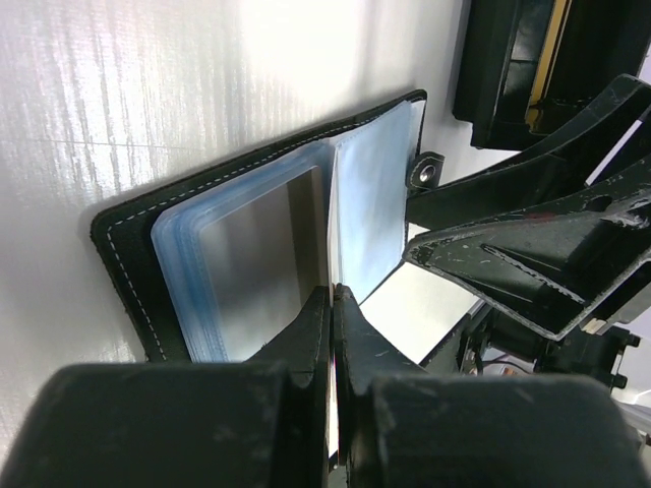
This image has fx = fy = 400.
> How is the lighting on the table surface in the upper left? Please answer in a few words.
Bright, with glossy reflections.
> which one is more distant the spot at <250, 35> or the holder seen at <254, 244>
holder seen at <254, 244>
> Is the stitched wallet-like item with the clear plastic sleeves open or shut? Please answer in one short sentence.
The wallet-like item is open.
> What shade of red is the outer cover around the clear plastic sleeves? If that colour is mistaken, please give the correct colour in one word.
Black
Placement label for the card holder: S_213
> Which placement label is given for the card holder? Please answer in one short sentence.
The placement label for the card holder is S_213.
